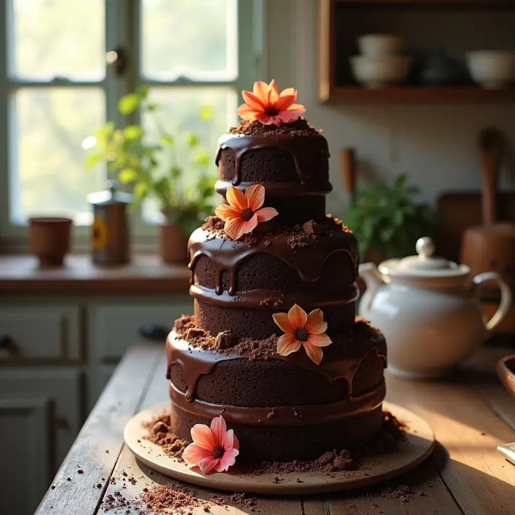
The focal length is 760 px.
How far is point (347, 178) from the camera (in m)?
2.71
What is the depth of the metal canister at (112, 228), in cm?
263.5
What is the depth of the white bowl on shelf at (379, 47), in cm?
251.2
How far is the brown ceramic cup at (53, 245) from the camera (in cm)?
262.1
